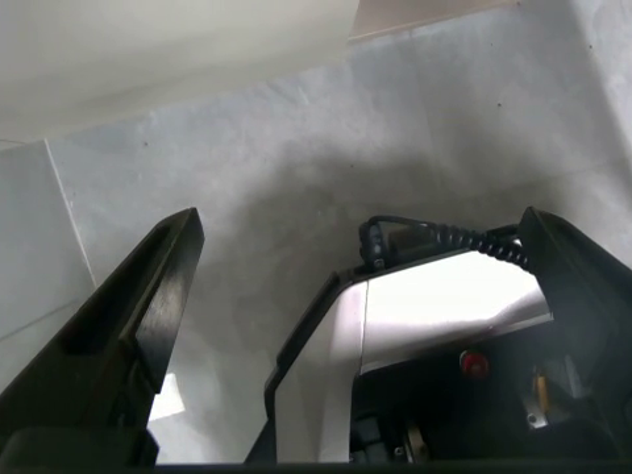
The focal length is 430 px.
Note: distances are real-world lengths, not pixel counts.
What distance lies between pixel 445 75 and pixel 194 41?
43.9cm

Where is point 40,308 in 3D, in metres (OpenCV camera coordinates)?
(-0.358, 0.093, 0.562)

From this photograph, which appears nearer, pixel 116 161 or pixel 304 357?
pixel 304 357

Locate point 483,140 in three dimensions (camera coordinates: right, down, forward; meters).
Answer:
(0.259, -0.150, 0.654)

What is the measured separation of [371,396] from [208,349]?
13.17 inches

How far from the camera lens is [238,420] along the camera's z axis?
72.6 cm

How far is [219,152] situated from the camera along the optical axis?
0.643 meters

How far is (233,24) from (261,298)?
455 millimetres

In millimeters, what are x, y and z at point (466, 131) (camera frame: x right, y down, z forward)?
(231, -163, 651)

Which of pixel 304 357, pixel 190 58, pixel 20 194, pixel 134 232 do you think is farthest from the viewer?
pixel 134 232

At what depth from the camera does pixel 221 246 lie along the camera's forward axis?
667 millimetres

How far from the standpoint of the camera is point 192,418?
72.1 cm

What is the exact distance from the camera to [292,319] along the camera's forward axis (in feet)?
2.276

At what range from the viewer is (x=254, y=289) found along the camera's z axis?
0.682 metres

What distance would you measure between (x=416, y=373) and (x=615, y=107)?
1.774ft

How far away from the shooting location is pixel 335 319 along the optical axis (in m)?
0.440

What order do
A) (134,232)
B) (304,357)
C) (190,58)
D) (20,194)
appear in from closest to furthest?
(190,58)
(304,357)
(20,194)
(134,232)

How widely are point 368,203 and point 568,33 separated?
0.396 meters

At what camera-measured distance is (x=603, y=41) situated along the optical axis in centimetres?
63.4

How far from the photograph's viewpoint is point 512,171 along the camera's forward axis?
66.3 cm

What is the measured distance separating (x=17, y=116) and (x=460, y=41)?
22.31 inches

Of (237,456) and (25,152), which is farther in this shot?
(237,456)

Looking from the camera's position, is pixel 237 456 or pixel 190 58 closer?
pixel 190 58
